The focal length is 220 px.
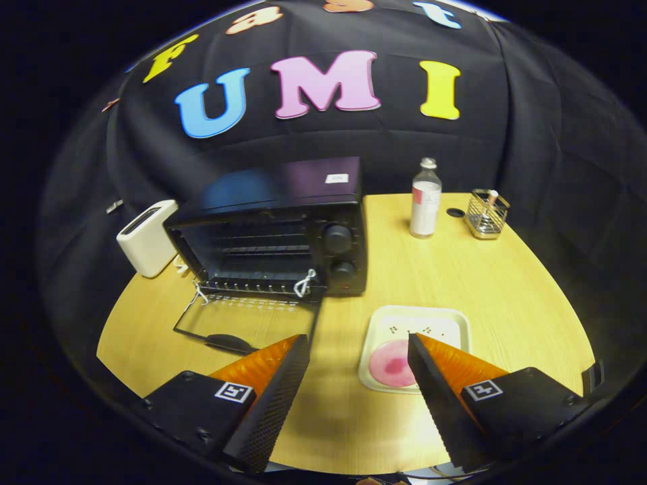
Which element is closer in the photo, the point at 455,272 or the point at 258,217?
the point at 258,217

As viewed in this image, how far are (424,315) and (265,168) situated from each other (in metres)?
0.439

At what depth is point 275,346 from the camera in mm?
120

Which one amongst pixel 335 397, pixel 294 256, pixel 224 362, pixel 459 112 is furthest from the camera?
pixel 459 112

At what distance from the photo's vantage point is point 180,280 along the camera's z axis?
0.478 m

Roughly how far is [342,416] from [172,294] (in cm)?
47.8

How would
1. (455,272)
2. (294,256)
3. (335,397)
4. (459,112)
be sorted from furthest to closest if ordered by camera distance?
1. (459,112)
2. (294,256)
3. (455,272)
4. (335,397)

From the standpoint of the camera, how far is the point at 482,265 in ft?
1.153

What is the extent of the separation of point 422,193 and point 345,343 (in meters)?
0.352

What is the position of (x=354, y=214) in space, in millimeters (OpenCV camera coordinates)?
(36, -38, 256)

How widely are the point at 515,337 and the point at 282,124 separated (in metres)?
0.880

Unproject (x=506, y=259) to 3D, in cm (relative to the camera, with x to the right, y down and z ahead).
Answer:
(38.0, 3.8, 34.5)

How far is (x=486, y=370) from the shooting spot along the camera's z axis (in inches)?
2.56

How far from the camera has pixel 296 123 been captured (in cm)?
64.4

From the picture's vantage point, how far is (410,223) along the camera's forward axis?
1.553 feet

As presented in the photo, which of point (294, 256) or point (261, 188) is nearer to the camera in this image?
point (261, 188)

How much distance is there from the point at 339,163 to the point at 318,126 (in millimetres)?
392

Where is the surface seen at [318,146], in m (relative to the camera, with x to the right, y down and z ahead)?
(-0.028, -0.378, 0.695)

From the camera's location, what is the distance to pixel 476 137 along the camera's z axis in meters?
0.609

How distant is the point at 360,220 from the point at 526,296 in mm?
345

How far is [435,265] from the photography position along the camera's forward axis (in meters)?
0.380

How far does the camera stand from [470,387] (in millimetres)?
52

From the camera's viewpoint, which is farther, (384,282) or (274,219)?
(384,282)
